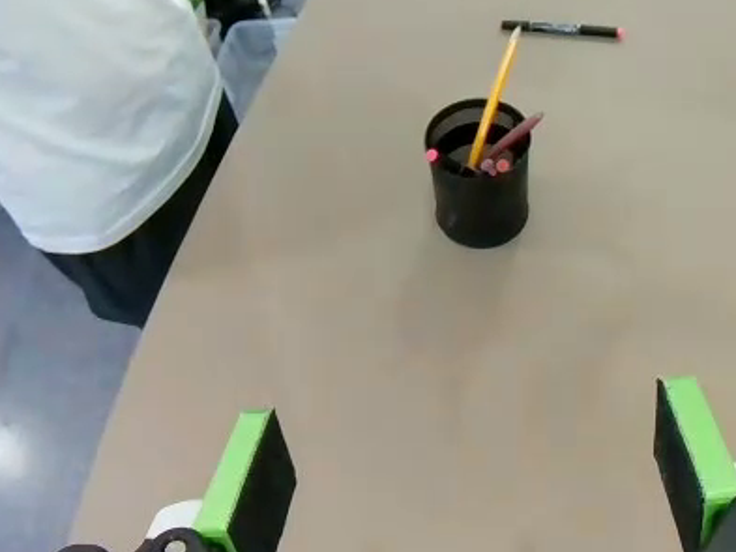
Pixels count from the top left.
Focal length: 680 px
Camera-to-dark reddish pencil at <514, 137> range? Give it in cm. 50.1 cm
Camera-to-spot at pixel <493, 17> range? Give it in cm. 71.2 cm
Camera-to-spot at pixel <298, 414> range? Give it in cm. 53.5 cm
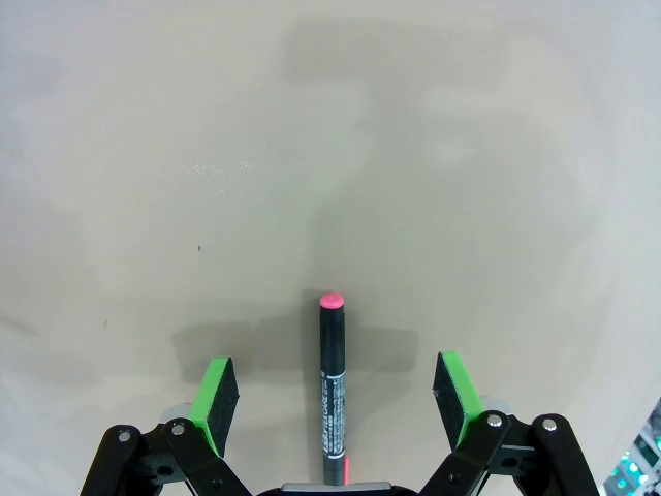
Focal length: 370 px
Camera-to-black marker at <333, 389> range? Give it in cm. 15.2 cm
Camera-to-spot at pixel <70, 45> range? Give it in cm. 10.1 cm
Camera-to-spot at pixel <601, 264> range? Give it in cm. 15.1 cm
